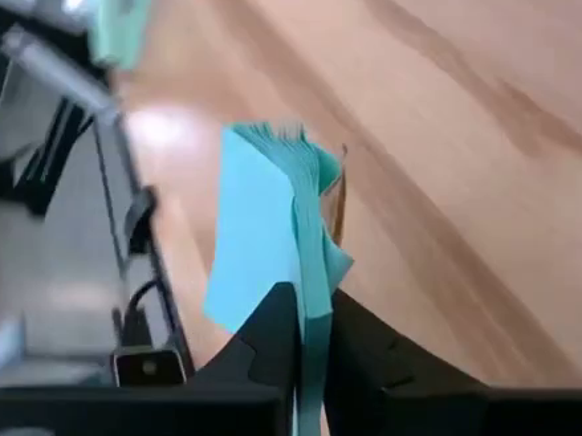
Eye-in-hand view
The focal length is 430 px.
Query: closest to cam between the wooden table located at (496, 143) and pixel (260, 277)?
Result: pixel (260, 277)
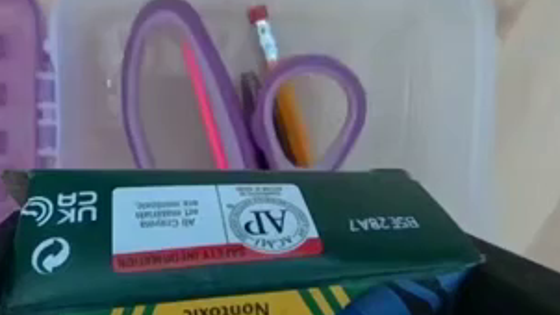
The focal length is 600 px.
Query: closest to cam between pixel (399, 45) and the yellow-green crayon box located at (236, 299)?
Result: yellow-green crayon box located at (236, 299)
